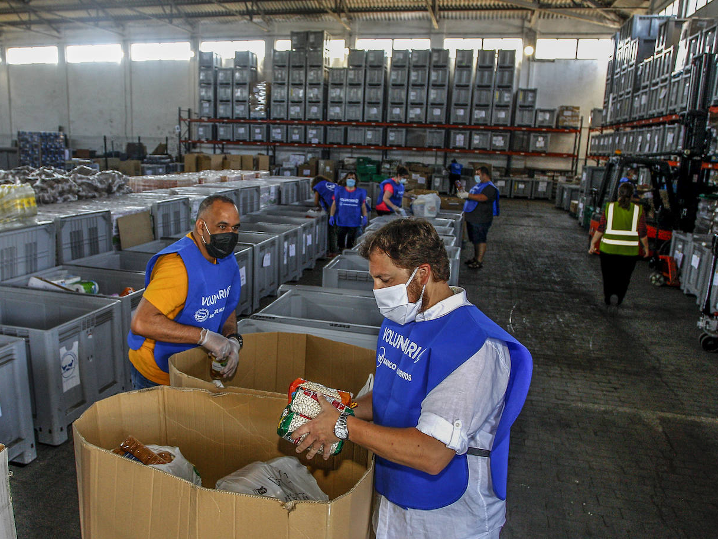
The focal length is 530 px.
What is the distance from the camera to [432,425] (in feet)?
4.59

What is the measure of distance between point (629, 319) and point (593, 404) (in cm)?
281

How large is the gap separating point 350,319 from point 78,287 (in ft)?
7.33

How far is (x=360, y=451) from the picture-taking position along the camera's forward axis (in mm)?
1775

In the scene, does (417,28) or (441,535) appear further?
(417,28)

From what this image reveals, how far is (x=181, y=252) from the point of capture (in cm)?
257

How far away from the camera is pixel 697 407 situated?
457 centimetres

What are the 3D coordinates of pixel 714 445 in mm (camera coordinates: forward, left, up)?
(3979, -2671, -1325)

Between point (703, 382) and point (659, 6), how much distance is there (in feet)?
52.9

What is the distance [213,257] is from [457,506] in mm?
1667

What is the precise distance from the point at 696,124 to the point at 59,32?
83.0 feet

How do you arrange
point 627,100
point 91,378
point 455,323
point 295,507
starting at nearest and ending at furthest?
1. point 295,507
2. point 455,323
3. point 91,378
4. point 627,100

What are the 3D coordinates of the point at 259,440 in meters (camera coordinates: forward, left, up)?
(1.87, 0.35, -0.61)

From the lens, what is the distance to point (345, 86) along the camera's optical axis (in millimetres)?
18810

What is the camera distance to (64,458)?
3.34m

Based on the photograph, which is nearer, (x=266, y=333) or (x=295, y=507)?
(x=295, y=507)

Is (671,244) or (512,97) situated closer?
(671,244)

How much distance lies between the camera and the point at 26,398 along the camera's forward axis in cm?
317

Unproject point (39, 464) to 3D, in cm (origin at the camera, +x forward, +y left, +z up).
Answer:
(328, 200, -122)

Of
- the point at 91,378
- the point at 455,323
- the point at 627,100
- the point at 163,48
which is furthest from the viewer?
the point at 163,48

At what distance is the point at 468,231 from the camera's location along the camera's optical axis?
31.3 ft

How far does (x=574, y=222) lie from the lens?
49.4ft

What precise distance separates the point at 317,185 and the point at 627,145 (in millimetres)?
8597
